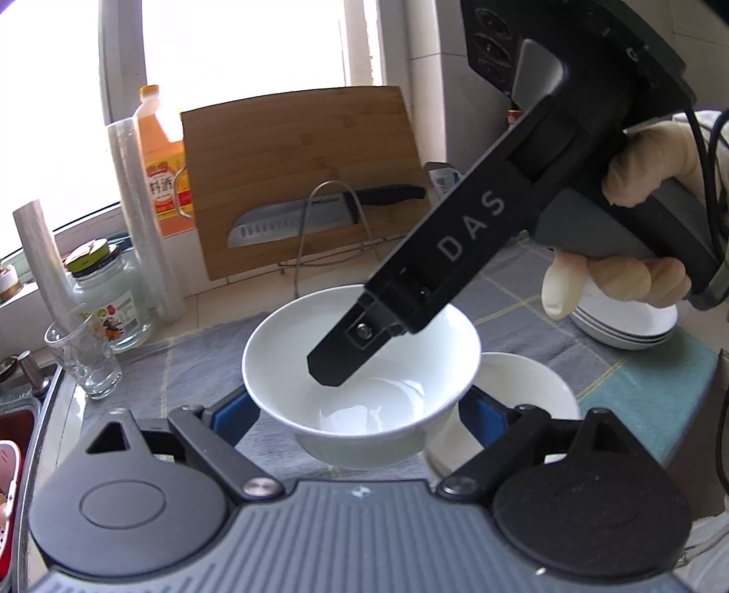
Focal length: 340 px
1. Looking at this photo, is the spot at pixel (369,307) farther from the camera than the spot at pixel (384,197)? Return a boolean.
False
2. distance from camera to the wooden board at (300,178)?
Around 0.443 m
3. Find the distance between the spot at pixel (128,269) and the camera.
Around 0.384 m
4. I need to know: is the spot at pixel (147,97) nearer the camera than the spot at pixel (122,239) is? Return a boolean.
True
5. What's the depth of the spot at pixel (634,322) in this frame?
Around 0.323 m
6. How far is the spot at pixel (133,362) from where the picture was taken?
Around 0.365 m
